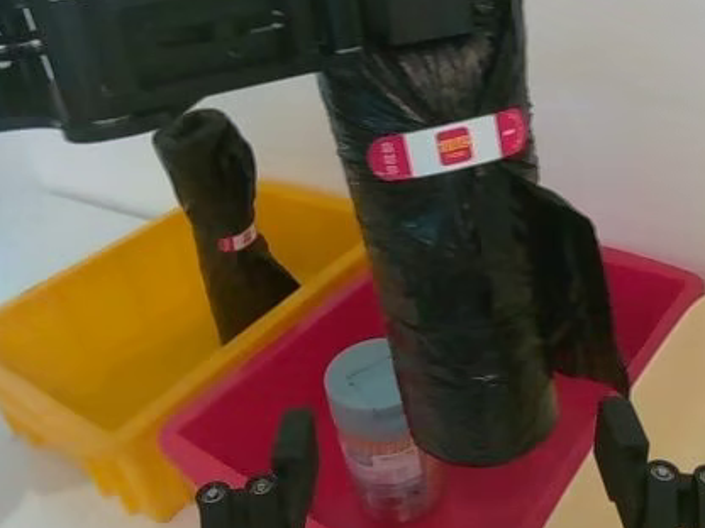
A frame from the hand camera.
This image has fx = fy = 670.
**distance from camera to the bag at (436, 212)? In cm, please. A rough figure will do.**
15 centimeters

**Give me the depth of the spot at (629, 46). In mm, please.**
336 millimeters

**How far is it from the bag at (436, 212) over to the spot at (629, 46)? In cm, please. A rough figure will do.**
25 centimeters

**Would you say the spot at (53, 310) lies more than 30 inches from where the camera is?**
no

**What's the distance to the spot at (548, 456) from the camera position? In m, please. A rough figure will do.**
0.34 meters

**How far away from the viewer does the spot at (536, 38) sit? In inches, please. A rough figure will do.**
14 inches

